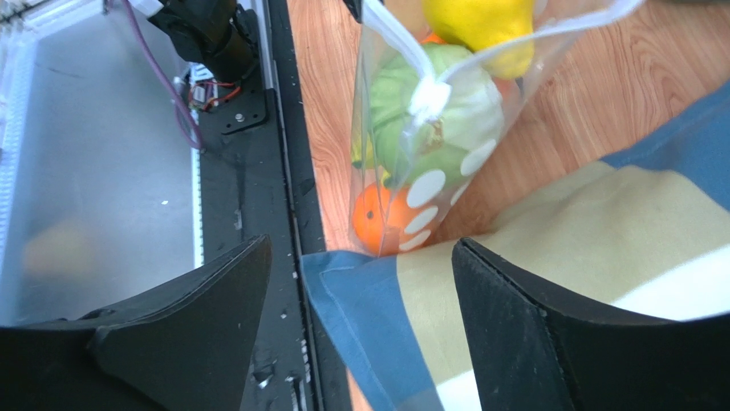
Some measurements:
- Can you tell how far the point at (637, 113) is from the camera (centimetres)?
= 35.8
- Can you tell how far the point at (316, 204) is from the camera (centimetres)?
= 43.6
- Can you tell how far the point at (147, 172) is from the camera (centimetres)?
= 51.3
